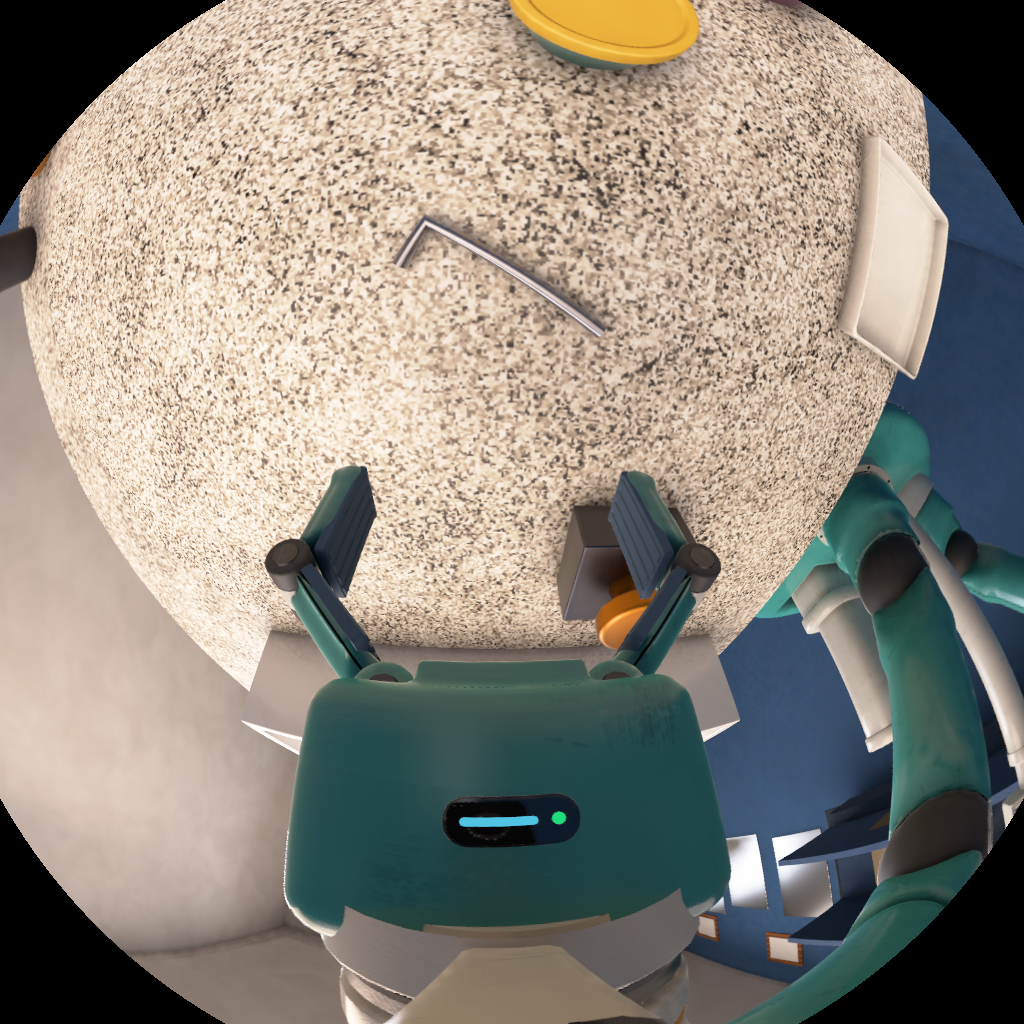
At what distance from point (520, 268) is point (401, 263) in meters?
0.054

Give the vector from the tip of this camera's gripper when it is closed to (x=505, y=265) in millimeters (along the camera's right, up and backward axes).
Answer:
(4, 102, 4)

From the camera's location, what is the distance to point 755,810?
1.316m

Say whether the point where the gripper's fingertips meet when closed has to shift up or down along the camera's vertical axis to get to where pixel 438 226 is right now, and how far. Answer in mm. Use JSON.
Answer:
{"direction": "up", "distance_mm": 117}

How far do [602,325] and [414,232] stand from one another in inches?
3.90

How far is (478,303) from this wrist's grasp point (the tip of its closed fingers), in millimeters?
94

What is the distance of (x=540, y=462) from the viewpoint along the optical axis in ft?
0.690

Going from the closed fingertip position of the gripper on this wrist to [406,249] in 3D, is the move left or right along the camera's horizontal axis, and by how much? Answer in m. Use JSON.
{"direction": "left", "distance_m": 0.040}

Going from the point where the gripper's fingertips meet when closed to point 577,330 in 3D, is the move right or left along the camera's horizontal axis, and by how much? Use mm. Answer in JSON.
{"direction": "right", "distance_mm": 40}

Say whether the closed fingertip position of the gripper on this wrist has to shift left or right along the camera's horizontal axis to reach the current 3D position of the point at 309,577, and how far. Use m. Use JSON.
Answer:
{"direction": "left", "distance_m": 0.047}

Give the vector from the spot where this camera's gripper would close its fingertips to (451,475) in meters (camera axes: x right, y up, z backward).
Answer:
(-0.030, 0.014, -0.078)

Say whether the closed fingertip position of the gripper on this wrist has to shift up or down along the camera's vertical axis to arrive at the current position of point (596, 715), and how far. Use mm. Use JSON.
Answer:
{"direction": "down", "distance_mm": 41}

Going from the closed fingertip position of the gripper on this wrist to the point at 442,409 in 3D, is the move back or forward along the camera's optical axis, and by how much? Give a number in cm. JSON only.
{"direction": "forward", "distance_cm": 4.9}

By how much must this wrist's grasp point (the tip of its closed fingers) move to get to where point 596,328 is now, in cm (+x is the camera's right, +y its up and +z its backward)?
(4.8, 8.1, -1.6)

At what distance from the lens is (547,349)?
0.166 meters

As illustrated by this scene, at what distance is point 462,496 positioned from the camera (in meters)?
0.224

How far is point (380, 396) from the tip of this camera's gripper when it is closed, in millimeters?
95

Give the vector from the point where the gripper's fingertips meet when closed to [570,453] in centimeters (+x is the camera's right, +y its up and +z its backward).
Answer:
(4.2, 2.7, -7.1)

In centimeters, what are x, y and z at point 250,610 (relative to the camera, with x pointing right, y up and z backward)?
(-29.4, -11.1, -31.1)
